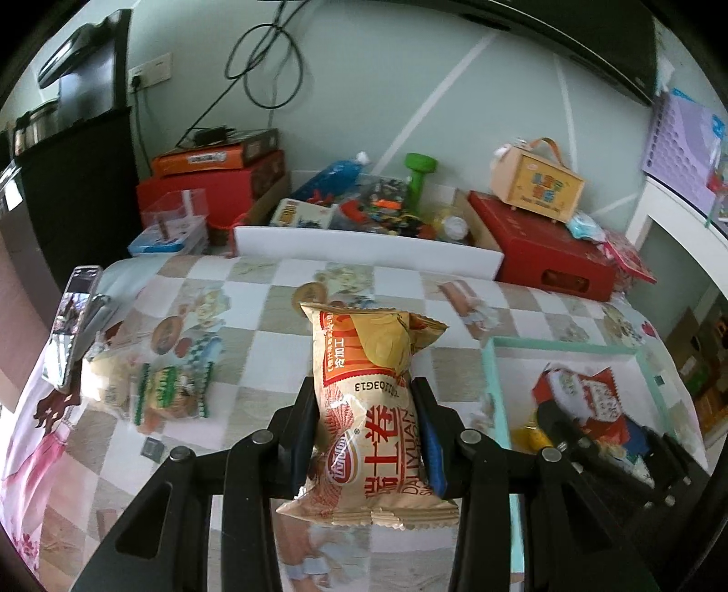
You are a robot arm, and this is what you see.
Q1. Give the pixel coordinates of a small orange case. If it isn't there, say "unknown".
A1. (537,184)

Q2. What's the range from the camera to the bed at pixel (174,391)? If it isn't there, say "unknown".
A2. unknown

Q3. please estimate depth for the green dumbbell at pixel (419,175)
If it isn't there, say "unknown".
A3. 0.555 m

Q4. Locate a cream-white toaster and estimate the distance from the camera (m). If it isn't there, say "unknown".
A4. unknown

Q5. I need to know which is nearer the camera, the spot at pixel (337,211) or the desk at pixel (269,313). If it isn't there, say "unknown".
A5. the desk at pixel (269,313)

